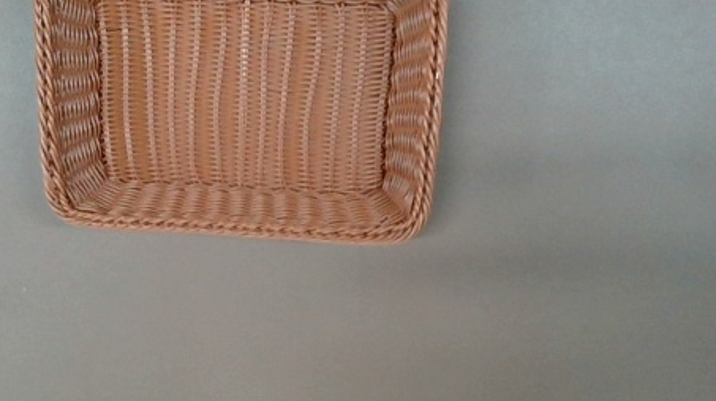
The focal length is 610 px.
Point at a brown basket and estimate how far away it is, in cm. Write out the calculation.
Pixel: (237, 87)
Opposite edges: (38, 78), (439, 98)
Apparent size = √((439 − 38)² + (98 − 78)²) = 401 px
Actual size ≈ 34.5 cm
Depth = focal length × actual size / apparent size = 610 × 34.5 / 401 = 52.5 cm
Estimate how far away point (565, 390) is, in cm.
64.3
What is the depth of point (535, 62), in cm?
57.0
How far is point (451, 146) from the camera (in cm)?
59.0
